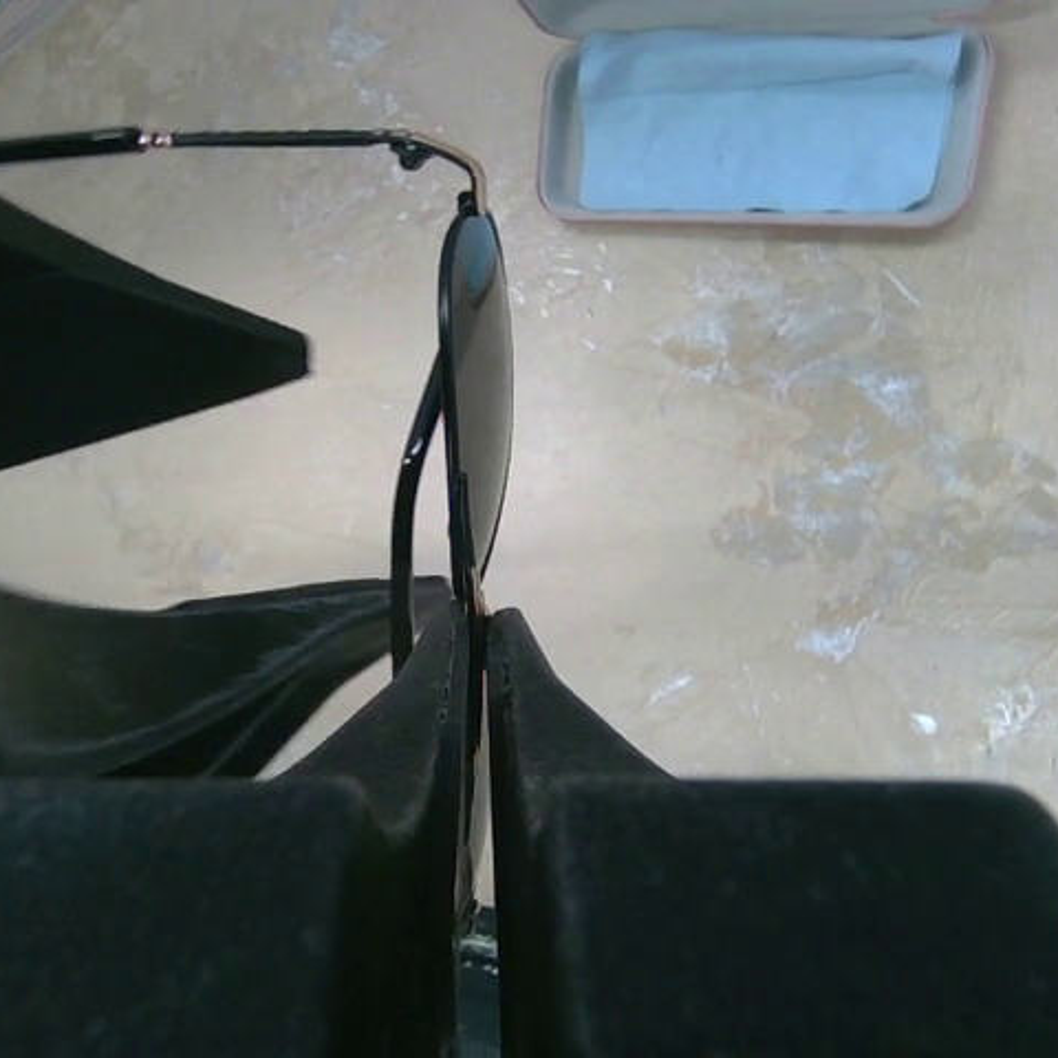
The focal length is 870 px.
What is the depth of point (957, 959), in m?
0.030
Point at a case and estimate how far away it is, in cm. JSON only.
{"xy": [556, 133], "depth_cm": 35.8}
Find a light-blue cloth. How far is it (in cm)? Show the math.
Pixel: (702, 122)
Edges: (582, 120), (946, 123)
Apparent span = √((946 - 582)² + (123 - 120)²) = 364 px
Physical span ≈ 13.7 cm
Depth = focal length · physical span / apparent span = 870 · 13.7 / 364 = 32.7 cm
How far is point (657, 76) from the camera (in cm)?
33.3
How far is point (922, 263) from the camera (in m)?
0.321
